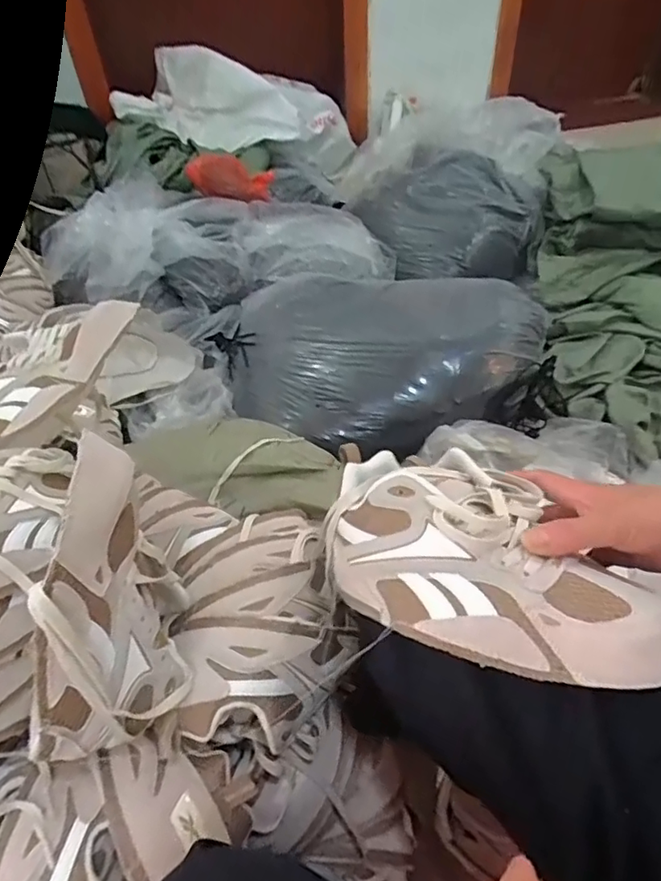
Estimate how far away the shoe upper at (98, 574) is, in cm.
36.4
